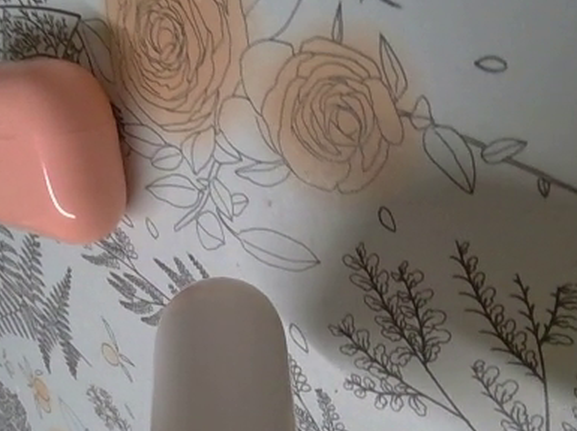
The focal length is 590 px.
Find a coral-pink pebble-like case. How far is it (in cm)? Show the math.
Pixel: (32, 127)
Endpoints: (21, 62), (50, 236)
Size in pixels = √((50 - 21)² + (236 - 62)²) = 176 px
Actual size ≈ 4.1 cm
Distance from the camera = focal length · actual size / size in pixels = 590 · 4.1 / 176 = 13.7 cm
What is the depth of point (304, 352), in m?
0.130
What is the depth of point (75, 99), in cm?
12.7
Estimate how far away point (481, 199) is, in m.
0.091
